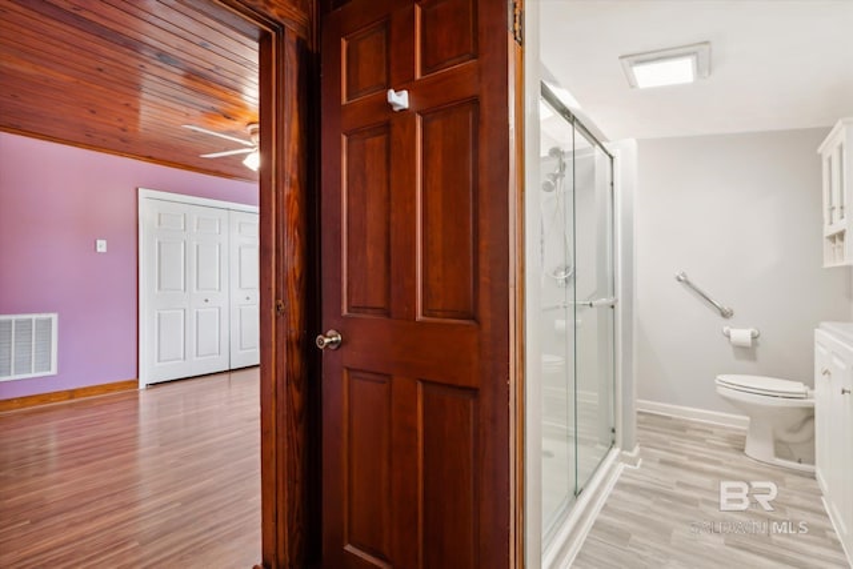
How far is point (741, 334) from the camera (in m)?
3.350
